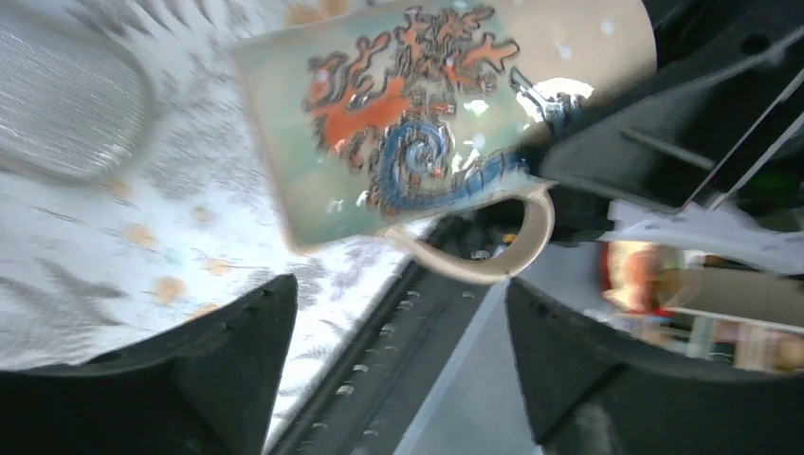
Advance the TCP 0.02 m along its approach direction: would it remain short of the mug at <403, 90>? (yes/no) Yes.
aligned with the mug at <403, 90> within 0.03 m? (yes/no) No.
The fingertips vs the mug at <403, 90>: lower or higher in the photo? Lower.
